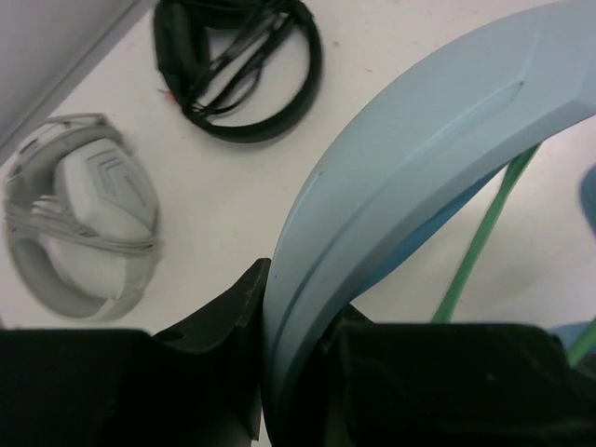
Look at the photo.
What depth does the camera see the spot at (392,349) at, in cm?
Around 3.3 cm
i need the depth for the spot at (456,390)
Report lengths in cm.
Around 3.1 cm
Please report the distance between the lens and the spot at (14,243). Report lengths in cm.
Around 42.5 cm
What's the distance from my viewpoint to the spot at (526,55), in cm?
Around 6.3 cm
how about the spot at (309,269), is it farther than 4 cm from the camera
Yep
